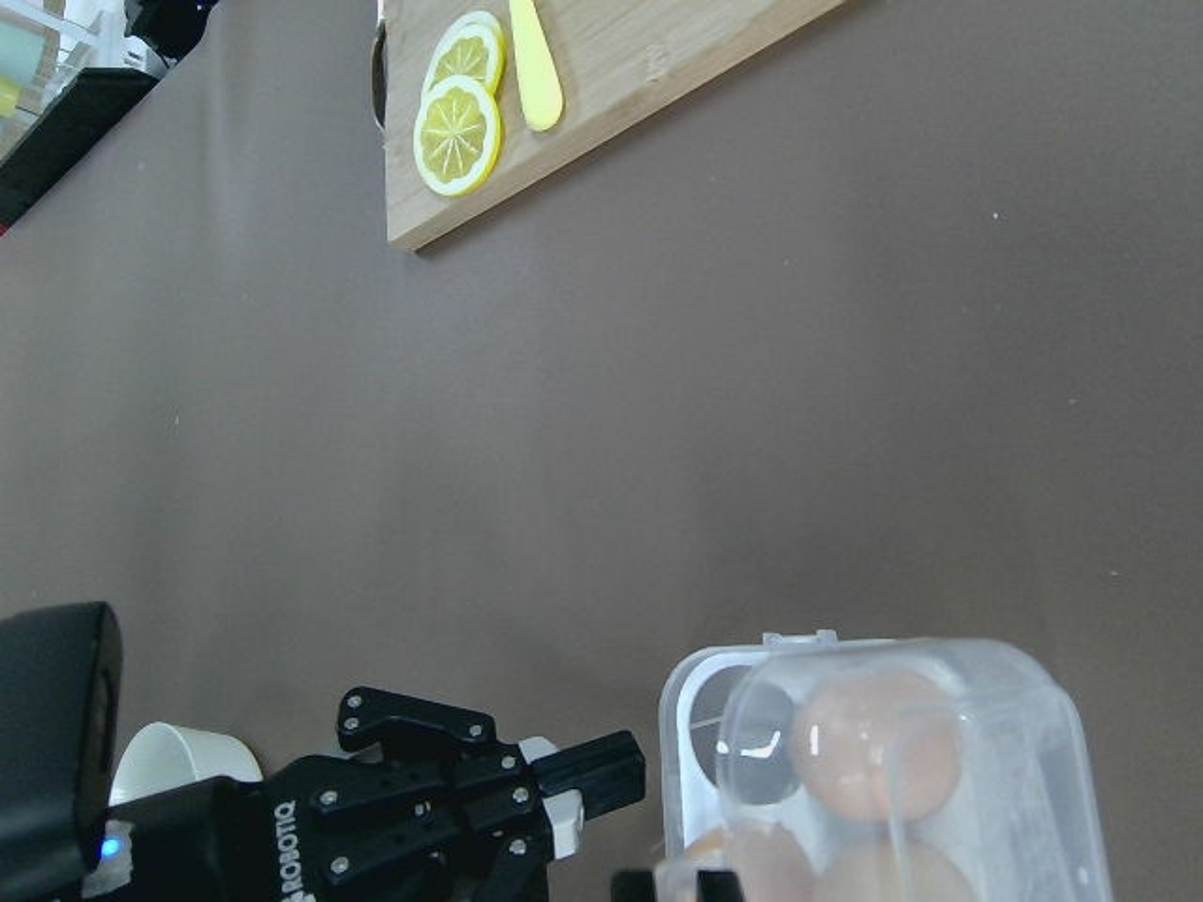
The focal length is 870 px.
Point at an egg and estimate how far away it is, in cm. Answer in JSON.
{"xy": [874, 743], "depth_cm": 22.6}
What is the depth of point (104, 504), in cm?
70.8
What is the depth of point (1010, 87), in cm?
28.4
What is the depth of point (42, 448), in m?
0.826
